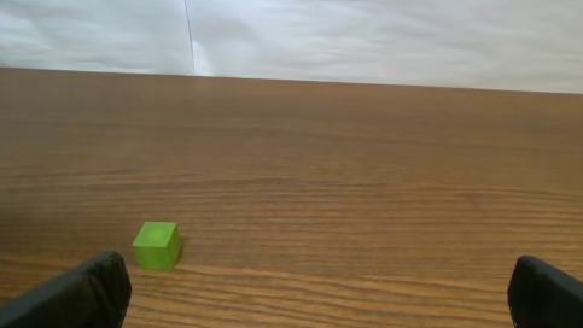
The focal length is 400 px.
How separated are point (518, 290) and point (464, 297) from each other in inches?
8.83

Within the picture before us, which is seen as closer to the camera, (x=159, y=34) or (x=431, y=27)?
(x=431, y=27)

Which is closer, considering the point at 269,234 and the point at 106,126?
the point at 269,234

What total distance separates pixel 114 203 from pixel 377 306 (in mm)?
266

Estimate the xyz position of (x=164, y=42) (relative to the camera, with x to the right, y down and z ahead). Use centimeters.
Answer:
(-20.1, -19.4, 63.8)

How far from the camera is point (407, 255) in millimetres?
328

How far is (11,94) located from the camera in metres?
0.602

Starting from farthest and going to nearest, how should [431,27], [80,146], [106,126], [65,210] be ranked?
[431,27], [106,126], [80,146], [65,210]

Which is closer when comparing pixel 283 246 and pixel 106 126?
pixel 283 246

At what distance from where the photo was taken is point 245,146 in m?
0.478

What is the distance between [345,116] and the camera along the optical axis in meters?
0.536

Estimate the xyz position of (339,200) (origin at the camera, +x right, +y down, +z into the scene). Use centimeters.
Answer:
(4.8, 3.6, 38.9)

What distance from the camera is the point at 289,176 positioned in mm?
424

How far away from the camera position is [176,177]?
426mm

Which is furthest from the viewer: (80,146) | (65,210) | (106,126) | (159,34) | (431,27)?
(159,34)

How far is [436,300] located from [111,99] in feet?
1.687

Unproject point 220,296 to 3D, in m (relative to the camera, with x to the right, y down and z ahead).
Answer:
(-0.052, 0.098, 0.299)

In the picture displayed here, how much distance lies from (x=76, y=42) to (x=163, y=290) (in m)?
0.520

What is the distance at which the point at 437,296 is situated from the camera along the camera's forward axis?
0.960ft

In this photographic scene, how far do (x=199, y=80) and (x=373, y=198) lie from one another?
0.381m

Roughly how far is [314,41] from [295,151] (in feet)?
0.743

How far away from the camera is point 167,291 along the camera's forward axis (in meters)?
0.303

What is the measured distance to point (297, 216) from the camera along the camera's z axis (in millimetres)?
370
